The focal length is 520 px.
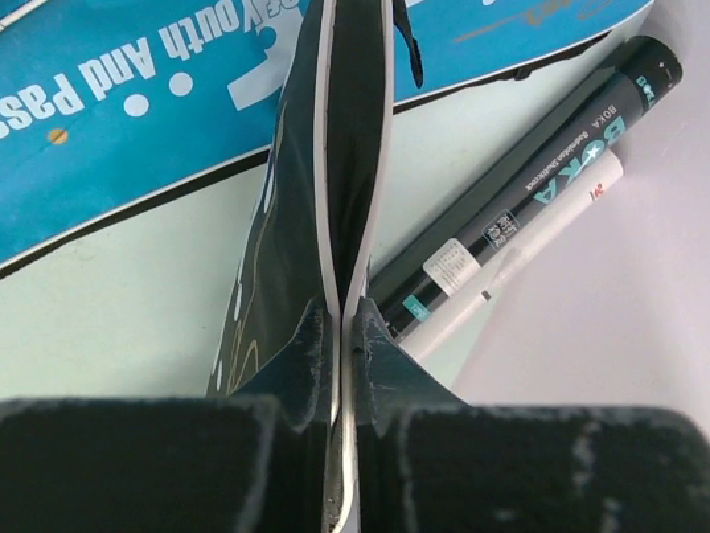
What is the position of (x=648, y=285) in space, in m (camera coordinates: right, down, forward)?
(0.345, 0.022, 0.606)

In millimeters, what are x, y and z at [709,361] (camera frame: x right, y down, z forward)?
(392, 105, 570)

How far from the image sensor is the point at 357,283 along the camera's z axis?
0.140 metres

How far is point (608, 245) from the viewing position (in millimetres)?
633

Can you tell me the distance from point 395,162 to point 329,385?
0.375 meters

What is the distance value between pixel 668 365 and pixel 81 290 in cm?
62.4

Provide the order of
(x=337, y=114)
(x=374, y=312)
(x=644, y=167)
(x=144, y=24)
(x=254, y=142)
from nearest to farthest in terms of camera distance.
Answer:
1. (x=374, y=312)
2. (x=337, y=114)
3. (x=144, y=24)
4. (x=254, y=142)
5. (x=644, y=167)

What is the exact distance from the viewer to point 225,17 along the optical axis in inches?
9.79

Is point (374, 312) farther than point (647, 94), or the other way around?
point (647, 94)

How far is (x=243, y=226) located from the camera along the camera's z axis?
0.391 m

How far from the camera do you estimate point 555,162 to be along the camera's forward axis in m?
0.496

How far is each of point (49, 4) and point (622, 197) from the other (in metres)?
0.592

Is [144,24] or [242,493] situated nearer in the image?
[242,493]

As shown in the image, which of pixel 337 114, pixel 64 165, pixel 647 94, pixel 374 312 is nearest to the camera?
pixel 374 312

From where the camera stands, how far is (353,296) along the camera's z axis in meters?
0.139

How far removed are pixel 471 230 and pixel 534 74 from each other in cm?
15.6

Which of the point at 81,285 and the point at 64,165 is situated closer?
the point at 64,165

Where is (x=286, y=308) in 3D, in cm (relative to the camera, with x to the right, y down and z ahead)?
(-2.1, 1.3, 16.1)

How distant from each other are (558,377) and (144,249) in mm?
619

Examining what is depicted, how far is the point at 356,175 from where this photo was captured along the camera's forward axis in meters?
0.150

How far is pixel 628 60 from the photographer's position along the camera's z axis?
1.626 feet

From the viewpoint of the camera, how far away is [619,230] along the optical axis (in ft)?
2.024

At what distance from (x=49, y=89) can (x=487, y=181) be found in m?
0.400
